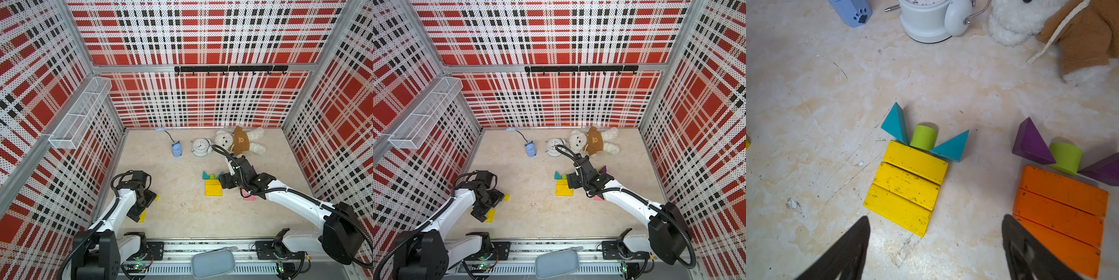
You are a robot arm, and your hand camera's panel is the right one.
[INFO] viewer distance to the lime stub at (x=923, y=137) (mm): 221
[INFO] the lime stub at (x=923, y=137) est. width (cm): 3.4
